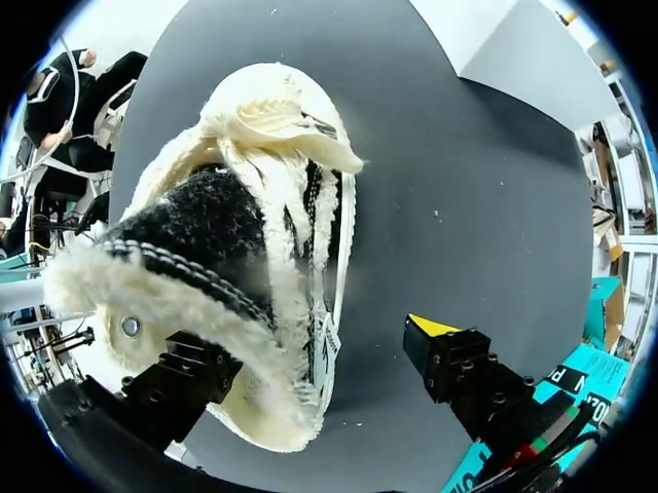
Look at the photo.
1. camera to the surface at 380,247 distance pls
14.2 cm
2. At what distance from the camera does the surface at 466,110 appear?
14.0 cm
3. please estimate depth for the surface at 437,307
14.3 cm
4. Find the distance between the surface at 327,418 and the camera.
14.4 cm
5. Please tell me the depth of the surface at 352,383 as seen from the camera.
14.4 cm
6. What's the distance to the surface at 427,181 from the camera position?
14.2 cm
